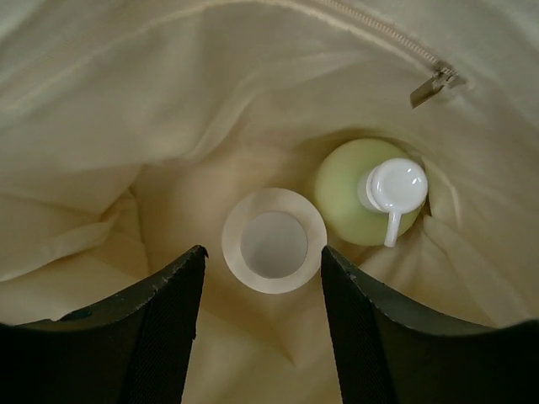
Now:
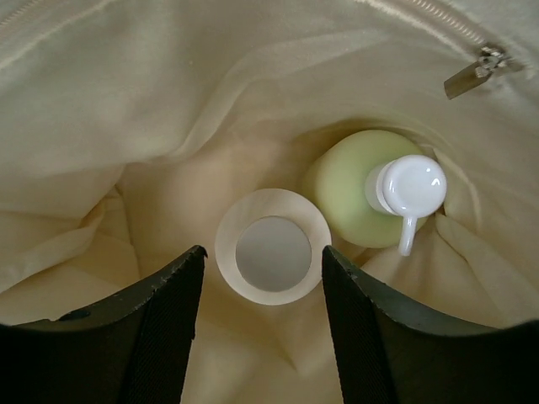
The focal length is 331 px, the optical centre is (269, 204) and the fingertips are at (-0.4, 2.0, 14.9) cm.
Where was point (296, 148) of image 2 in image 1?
[298, 155]
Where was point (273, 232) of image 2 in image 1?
[274, 224]
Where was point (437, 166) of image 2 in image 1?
[418, 167]
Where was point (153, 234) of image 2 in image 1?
[163, 232]
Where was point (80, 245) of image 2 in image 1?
[99, 237]
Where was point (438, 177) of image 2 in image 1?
[418, 176]
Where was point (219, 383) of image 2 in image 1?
[221, 370]
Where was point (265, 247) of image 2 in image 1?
[267, 238]
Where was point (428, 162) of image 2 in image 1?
[410, 163]
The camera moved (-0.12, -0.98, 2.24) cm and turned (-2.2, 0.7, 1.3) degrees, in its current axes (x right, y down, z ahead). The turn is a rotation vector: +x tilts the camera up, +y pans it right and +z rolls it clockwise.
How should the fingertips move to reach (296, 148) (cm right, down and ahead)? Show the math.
In image 1: (298, 155)
Lens distortion: small
Without the rotation = (298, 155) rotated by (2.2, -0.7, -1.3) degrees = (293, 141)
Shift in y = 141 - 148 = -7 px, too small to triangulate
Estimated depth ~ 30.6 cm
Right of the camera = (x - centre x) * depth / focal length = (296 - 269) * 30.6 / 331 = 2.5 cm
Down from the camera = (y - centre y) * depth / focal length = (148 - 204) * 30.6 / 331 = -5.2 cm
From the fingertips = (right, down, depth) - fingertips = (2.5, -5.2, 30.6) - (-0.4, 2.0, 14.9) = (2.9, -7.2, 15.7) cm
Between the fingers? no
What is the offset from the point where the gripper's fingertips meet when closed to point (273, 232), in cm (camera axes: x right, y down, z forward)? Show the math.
In image 1: (274, 224)
Lens distortion: small
Without the rotation = (274, 224) rotated by (2.2, -0.7, -1.3) degrees = (270, 211)
Shift in y = 211 - 232 = -21 px
Pixels from centre = 211 - 204 = 7 px
Depth = (focal length * move down - pixels from centre * move ahead) / shift = (331 * (-0.98) - 7 * 2.24) / (-21) = (-324.38 - 15.68) / (-21) = -340.06 / (-21) = 16.2 cm
Right of the camera = (x - centre x) * depth / focal length = (273 - 269) * 16.2 / 331 = 0.2 cm
Down from the camera = (y - centre y) * depth / focal length = (232 - 204) * 16.2 / 331 = 1.4 cm
From the fingertips = (right, down, depth) - fingertips = (0.2, 1.4, 16.2) - (-0.4, 2.0, 14.9) = (0.6, -0.6, 1.3) cm
Between the fingers? maybe
